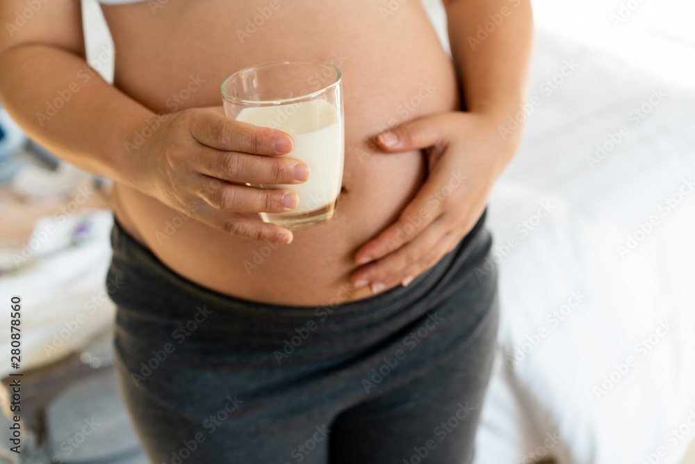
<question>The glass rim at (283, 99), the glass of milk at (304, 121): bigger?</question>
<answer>The glass of milk</answer>
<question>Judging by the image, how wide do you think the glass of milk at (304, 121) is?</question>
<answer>7.0 cm</answer>
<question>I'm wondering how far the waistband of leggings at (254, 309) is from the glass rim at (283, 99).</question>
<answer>18.7 cm</answer>
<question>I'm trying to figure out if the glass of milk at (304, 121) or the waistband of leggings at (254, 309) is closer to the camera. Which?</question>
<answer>The glass of milk</answer>
